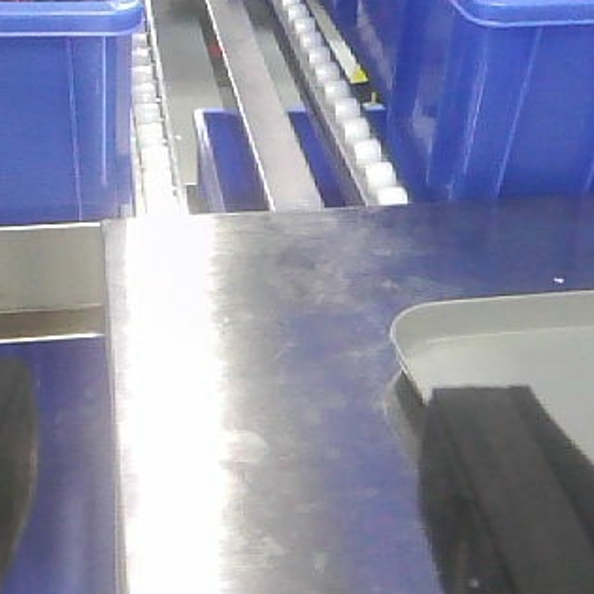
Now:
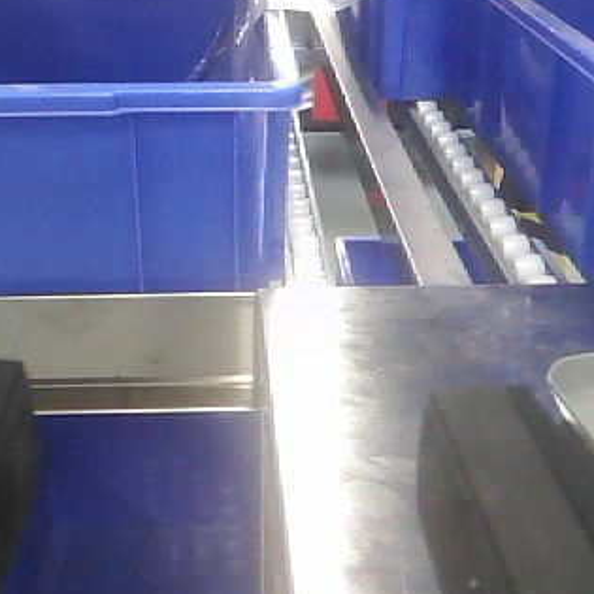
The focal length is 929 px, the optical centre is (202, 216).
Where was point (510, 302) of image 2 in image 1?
[357, 229]
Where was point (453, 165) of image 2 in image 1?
[309, 56]
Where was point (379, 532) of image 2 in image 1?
[219, 524]
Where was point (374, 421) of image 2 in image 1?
[220, 386]
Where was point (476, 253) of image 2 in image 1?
[328, 155]
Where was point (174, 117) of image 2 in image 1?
out of view
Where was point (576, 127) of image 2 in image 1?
[428, 37]
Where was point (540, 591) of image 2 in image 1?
on the gripper
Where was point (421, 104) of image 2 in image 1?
out of view
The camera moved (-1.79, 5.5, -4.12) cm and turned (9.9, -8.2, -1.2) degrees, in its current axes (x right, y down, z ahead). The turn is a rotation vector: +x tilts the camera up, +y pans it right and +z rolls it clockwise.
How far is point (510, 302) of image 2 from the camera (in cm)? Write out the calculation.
Same point in image 1: (357, 229)
Lens distortion: small
Corrected for the turn = (357, 229) rotated by (-9.9, 8.2, 1.2) degrees = (500, 400)
Parallax in y = 400 − 302 = 98 px
Pixels from centre = 400 − 216 = 184 px
Depth = (focal length × move down − pixels from centre × move ahead) ÷ parallax = (929 × 5.5 − 184 × (-4.12)) ÷ 98 = (5109.5 − (-758.08)) ÷ 98 = 5867.58 ÷ 98 = 59.9 cm
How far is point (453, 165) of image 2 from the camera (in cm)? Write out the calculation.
Same point in image 1: (309, 56)
Lens distortion: small
Corrected for the turn = (309, 56) rotated by (-9.9, 8.2, 1.2) degrees = (446, 220)
Parallax in y = 220 − 165 = 55 px
Pixels from centre = 220 − 216 = 4 px
Depth = (focal length × move down − pixels from centre × move ahead) ÷ parallax = (929 × 5.5 − 4 × (-4.12)) ÷ 55 = (5109.5 − (-16.48)) ÷ 55 = 5125.98 ÷ 55 = 93.2 cm
